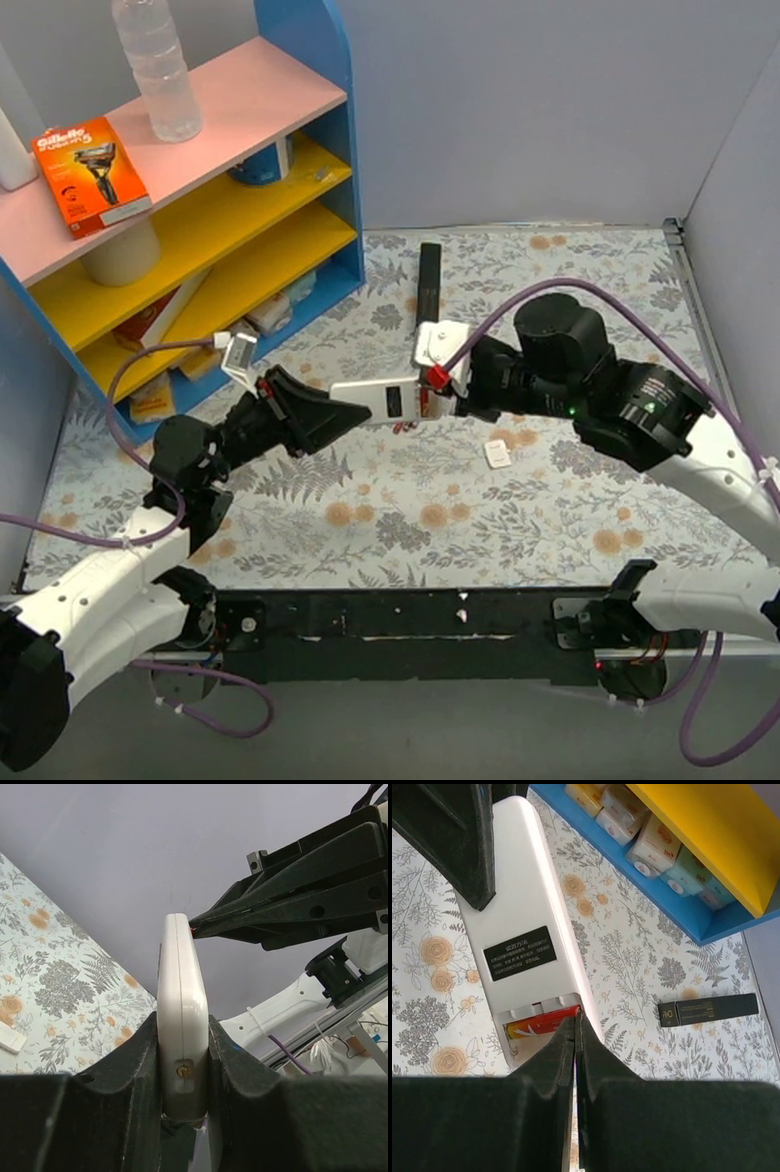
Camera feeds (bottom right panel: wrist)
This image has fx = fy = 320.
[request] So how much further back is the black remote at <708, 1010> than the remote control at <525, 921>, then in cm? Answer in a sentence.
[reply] The black remote at <708, 1010> sits deeper in the scene than the remote control at <525, 921>, by 37.8 cm.
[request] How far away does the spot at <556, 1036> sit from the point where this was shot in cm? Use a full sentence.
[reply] The distance between the camera and the spot at <556, 1036> comes out to 11.5 cm.
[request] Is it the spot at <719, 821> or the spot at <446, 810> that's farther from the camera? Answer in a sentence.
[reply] Of the spot at <719, 821> and the spot at <446, 810>, the camera is farther from the spot at <719, 821>.
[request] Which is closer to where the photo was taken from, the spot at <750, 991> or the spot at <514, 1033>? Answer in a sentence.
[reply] In the comparison between the spot at <750, 991> and the spot at <514, 1033>, the closer to the camera is the spot at <514, 1033>.
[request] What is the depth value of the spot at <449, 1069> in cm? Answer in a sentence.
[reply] Relative to the camera, the spot at <449, 1069> sits at a depth of 39.3 cm.
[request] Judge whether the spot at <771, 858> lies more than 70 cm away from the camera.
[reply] No.
